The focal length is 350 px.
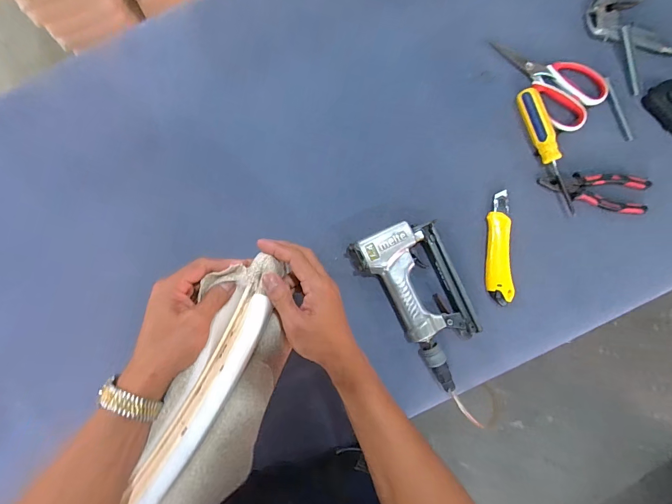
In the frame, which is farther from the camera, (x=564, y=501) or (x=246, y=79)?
(x=564, y=501)

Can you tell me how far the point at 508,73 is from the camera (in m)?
0.537

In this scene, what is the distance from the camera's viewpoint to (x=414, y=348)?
0.529 meters

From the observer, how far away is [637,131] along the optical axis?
1.703ft

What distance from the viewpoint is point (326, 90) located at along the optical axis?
1.876ft

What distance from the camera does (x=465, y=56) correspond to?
1.794 feet

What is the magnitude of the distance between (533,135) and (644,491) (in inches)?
50.61

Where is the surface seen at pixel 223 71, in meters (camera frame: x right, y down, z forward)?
(-0.188, -0.303, 0.584)

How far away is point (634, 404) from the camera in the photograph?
116.8 cm

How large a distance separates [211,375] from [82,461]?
11.4 cm

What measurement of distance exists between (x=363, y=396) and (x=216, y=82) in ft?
1.780

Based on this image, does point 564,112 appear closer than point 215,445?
No

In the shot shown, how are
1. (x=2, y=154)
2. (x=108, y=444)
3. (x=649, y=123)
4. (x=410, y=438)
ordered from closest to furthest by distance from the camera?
(x=108, y=444) → (x=410, y=438) → (x=649, y=123) → (x=2, y=154)

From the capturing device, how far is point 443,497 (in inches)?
12.16

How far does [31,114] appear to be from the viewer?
23.13 inches

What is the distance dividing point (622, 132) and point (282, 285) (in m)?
0.555

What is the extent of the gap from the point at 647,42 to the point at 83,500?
0.852 m

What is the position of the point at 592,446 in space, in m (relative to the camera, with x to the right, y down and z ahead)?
(0.885, 0.672, 1.201)

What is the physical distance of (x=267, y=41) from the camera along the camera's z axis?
1.878ft

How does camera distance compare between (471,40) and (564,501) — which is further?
(564,501)

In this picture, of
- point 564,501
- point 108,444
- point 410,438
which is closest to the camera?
point 108,444

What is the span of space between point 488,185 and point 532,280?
15.6 centimetres

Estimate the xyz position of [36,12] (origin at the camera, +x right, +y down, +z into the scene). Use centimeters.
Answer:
(-72.2, -57.8, 84.0)
